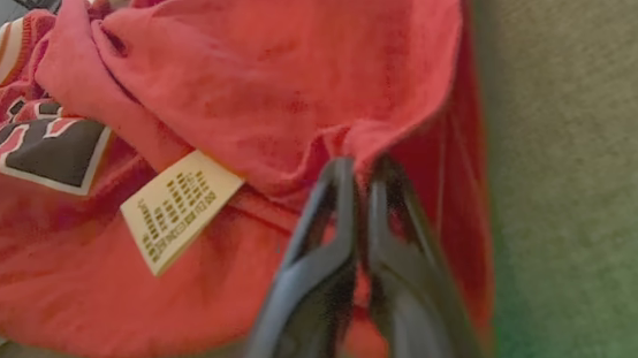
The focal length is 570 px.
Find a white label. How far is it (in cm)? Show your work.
Position in the image: (176, 203)
Edge pixels: (137, 243), (217, 163)
Span in the image = √((217 − 137)² + (243 − 163)²) = 113 px
Real span ≈ 2.7 cm
Distance from the camera = focal length × real span ÷ span in the image = 570 × 2.7 ÷ 113 = 13.6 cm
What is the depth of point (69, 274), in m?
0.174
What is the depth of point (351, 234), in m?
0.082
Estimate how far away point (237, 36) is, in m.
0.162
